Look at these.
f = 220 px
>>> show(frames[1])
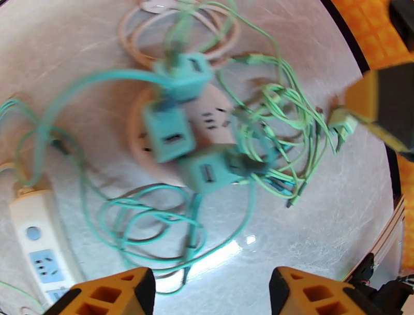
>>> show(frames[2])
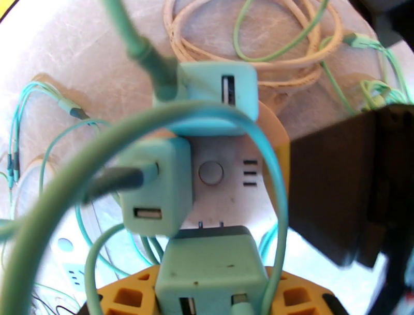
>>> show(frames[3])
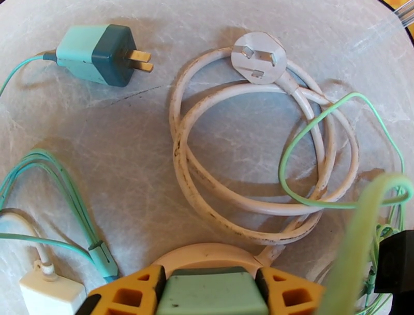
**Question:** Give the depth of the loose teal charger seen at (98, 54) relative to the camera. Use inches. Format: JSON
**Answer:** {"estimate_in": 3.6}

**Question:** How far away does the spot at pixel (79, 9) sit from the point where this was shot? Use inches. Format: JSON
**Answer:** {"estimate_in": 5.0}

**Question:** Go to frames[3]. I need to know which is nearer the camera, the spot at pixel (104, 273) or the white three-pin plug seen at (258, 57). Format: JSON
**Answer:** {"estimate": "spot at pixel (104, 273)"}

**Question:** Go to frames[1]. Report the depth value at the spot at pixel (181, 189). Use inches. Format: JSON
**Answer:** {"estimate_in": 8.3}

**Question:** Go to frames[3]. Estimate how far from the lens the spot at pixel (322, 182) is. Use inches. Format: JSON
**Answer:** {"estimate_in": 5.6}

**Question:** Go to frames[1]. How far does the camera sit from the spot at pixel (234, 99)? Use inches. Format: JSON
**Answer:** {"estimate_in": 9.2}

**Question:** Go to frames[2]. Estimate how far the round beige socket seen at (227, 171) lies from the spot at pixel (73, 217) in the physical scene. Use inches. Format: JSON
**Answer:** {"estimate_in": 4.7}

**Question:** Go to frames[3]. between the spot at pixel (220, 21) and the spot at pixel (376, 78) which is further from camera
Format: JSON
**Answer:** {"estimate": "spot at pixel (376, 78)"}

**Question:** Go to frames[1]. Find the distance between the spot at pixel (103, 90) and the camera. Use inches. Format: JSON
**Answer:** {"estimate_in": 7.6}

